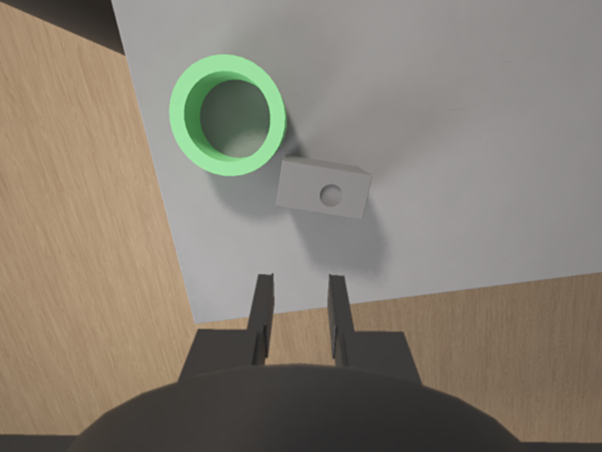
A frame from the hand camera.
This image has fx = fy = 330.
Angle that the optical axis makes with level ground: 74 degrees
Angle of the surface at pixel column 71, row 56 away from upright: 90 degrees
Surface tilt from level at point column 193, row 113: 90 degrees
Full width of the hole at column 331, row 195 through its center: 2 centimetres
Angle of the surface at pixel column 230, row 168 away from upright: 90 degrees
